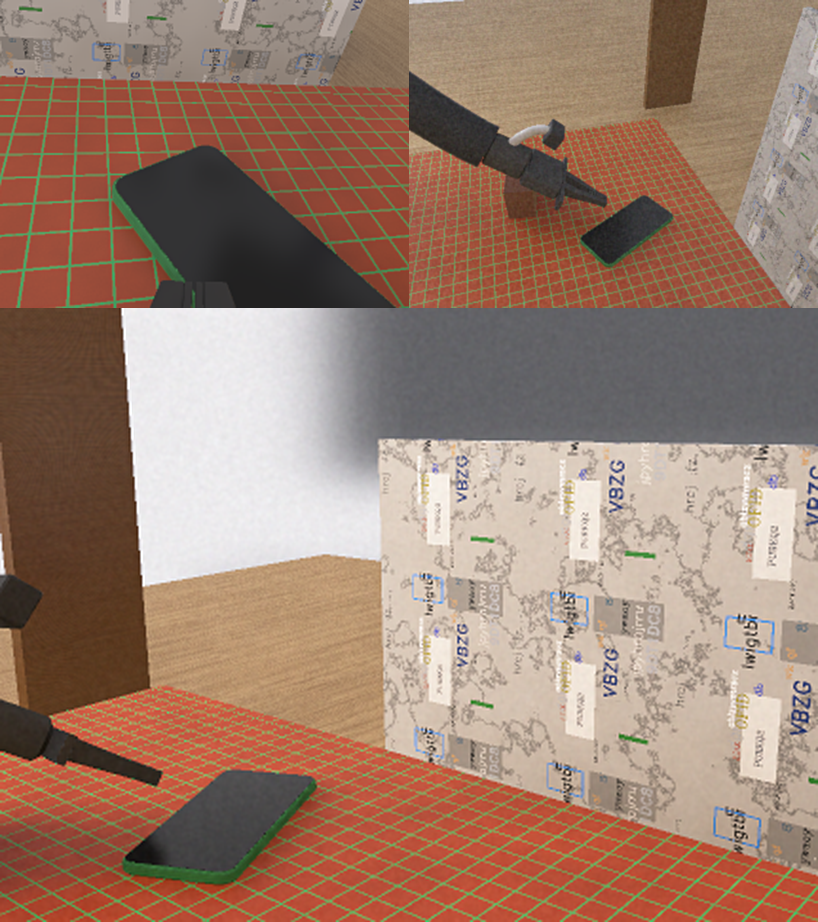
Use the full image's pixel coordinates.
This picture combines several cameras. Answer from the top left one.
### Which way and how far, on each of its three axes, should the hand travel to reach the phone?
To get to the phone: 1.6in right, 0.8in down and 1.1in forward.

